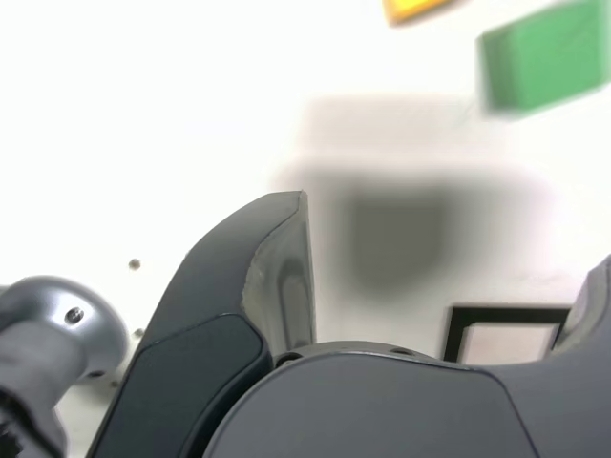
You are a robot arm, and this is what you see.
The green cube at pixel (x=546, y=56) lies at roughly 16.5 centimeters from the camera.
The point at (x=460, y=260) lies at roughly 25.4 centimeters from the camera.
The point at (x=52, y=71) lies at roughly 21.7 centimeters from the camera.
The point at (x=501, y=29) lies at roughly 19.4 centimeters from the camera.
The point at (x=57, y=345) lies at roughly 26.8 centimeters from the camera.
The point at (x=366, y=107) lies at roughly 21.5 centimeters from the camera.
